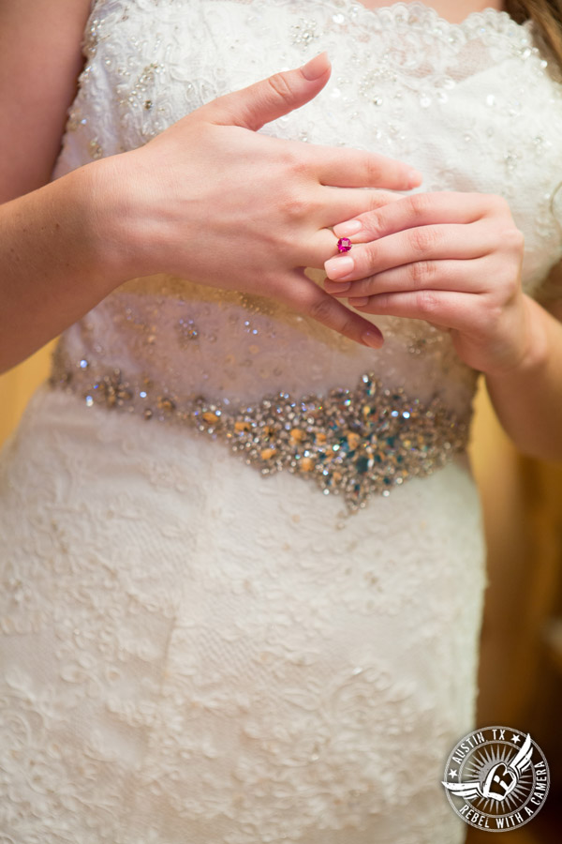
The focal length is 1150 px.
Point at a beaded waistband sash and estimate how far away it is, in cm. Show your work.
Location: (299, 429)
Endpoints: (49, 384), (465, 448)
Span in the image = sqrt((465 - 49)^2 + (448 - 384)^2) = 421 px
Physical span ≈ 28.0 cm
Distance from the camera = focal length * physical span / span in the image = 1150 * 28.0 / 421 = 76.5 cm
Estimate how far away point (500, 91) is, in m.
0.759
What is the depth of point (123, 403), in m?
0.764
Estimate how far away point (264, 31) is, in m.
0.726
